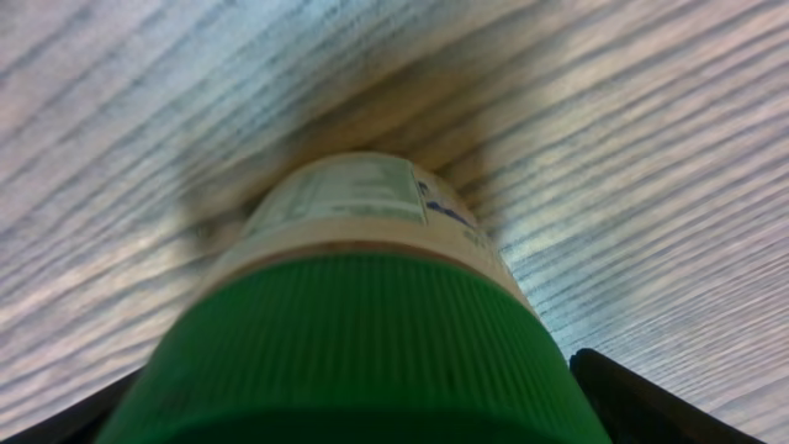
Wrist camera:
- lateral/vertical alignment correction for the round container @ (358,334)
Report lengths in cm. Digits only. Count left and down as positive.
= 0.4, -3.5
